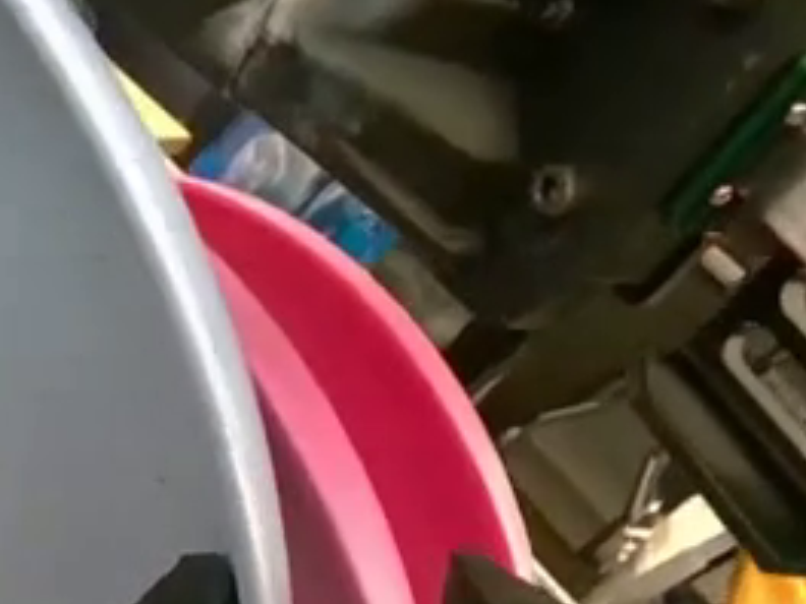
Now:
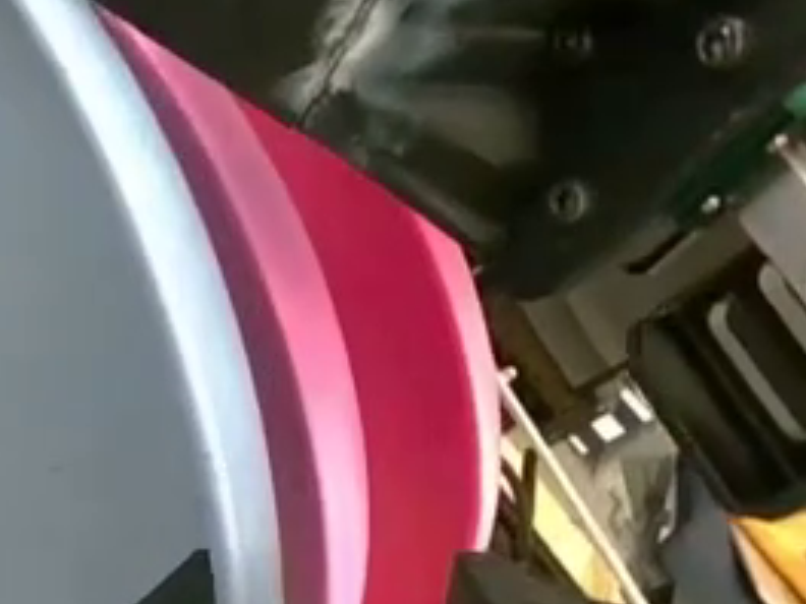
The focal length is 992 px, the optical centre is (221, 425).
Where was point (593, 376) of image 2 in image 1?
[592, 537]
